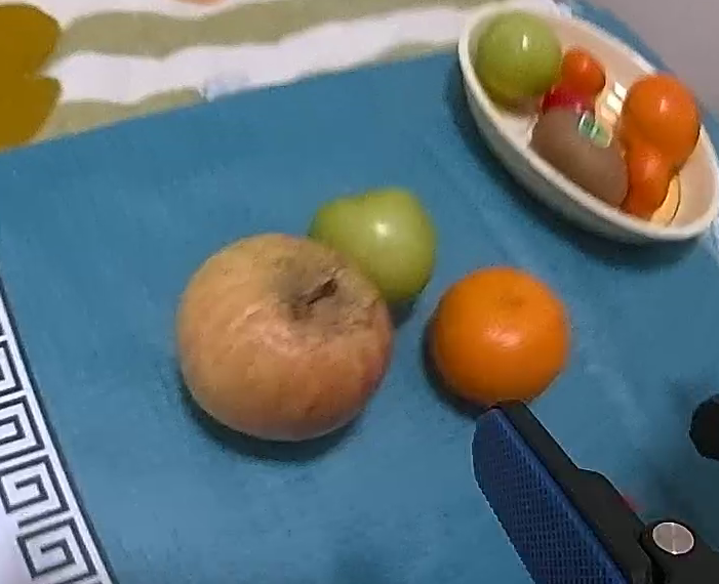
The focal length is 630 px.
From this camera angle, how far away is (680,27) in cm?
87.1

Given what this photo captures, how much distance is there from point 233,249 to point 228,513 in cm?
9.4

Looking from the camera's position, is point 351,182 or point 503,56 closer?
point 351,182

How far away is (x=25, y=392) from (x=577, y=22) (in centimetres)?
42.7

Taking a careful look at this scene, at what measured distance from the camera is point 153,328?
0.785ft

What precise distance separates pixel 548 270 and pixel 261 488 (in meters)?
0.185

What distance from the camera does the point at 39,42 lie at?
1.754 ft

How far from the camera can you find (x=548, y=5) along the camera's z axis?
2.623 ft

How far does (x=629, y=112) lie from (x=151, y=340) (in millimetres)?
326

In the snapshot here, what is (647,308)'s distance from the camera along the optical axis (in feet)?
1.091

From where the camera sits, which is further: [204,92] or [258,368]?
[204,92]

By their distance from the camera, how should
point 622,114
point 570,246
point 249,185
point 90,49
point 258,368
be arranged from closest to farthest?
point 258,368
point 249,185
point 570,246
point 622,114
point 90,49

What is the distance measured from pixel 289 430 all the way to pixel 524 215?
19.8cm

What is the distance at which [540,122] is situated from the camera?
33.7cm

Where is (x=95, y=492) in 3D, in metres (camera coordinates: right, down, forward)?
(-0.088, 0.073, 0.200)

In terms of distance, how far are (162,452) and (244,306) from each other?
7.1cm

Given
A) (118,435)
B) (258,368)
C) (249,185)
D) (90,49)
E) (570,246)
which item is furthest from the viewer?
(90,49)

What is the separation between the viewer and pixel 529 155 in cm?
31.1

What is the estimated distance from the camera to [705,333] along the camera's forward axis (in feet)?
1.114

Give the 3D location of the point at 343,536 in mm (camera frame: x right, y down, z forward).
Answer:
(-3, 90, 222)

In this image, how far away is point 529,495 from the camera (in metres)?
0.098

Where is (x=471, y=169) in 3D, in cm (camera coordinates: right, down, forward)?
(6.4, -6.6, 34.5)

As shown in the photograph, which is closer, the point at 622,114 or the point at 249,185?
the point at 249,185
